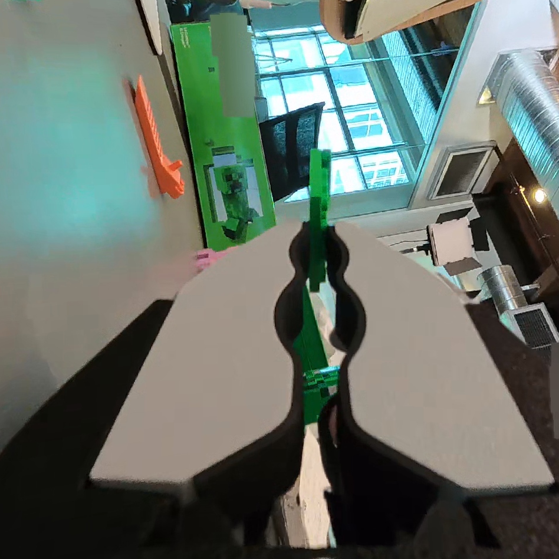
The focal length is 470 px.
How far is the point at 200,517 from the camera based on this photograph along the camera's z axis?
6.1 centimetres

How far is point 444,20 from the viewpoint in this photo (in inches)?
163.16

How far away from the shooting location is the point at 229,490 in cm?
6.9

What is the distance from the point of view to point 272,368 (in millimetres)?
82

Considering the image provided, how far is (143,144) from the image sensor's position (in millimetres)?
266

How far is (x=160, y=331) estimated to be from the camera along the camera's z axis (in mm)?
91

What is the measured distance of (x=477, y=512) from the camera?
6.0 centimetres

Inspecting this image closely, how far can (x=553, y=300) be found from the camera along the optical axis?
4.117m

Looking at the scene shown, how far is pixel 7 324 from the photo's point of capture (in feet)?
0.317
